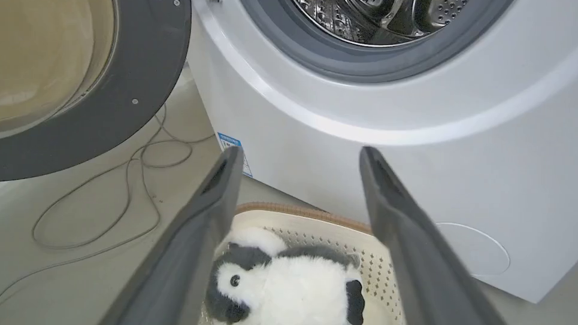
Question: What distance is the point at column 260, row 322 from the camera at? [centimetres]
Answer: Around 38 centimetres.

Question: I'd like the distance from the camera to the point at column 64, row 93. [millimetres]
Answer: Somewhere near 374 millimetres.

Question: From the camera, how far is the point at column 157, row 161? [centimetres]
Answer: Somewhere near 83 centimetres.

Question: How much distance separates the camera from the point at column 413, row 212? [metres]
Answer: 0.08 metres.

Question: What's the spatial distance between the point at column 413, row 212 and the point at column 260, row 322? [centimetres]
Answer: Looks like 37 centimetres.

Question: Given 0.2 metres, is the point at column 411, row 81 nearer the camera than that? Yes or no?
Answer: No

